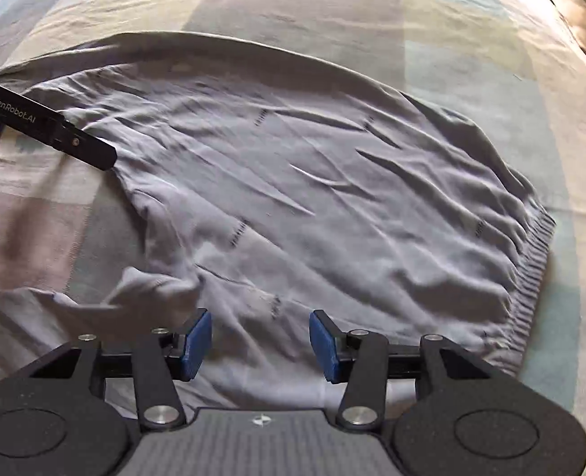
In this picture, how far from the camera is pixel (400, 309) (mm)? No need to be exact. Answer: Close to 204 mm.
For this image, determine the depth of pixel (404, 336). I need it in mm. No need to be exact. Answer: About 195 mm from the camera.
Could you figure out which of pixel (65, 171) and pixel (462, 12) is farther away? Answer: The more distant is pixel (462, 12).
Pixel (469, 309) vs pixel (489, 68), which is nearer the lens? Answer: Closer: pixel (469, 309)
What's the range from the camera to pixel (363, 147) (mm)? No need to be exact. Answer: That's 252 mm.
